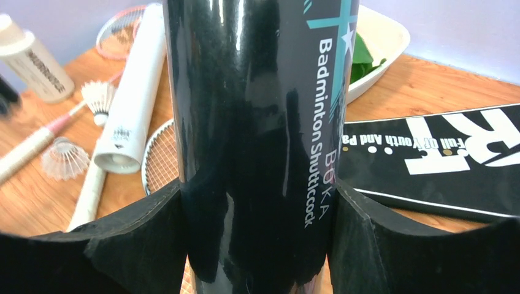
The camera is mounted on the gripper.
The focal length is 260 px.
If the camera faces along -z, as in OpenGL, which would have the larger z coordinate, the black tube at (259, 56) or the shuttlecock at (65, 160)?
the black tube
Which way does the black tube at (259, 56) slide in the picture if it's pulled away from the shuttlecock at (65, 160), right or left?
right
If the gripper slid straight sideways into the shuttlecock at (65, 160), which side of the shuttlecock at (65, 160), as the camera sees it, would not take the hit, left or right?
left
